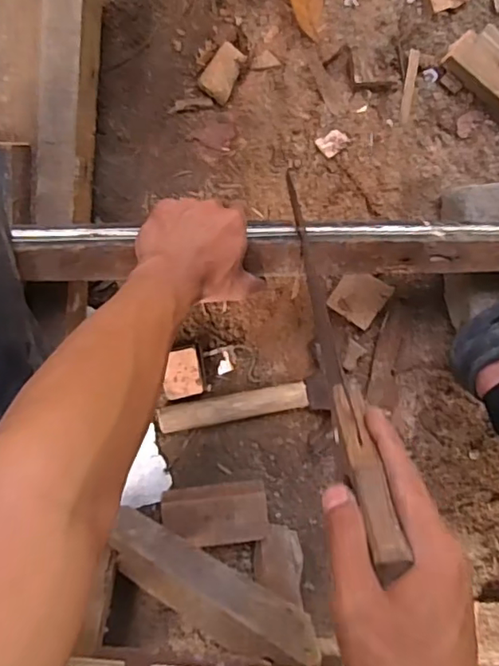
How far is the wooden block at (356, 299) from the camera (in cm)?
66.0
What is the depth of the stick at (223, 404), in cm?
65.3
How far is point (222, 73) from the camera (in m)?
0.619
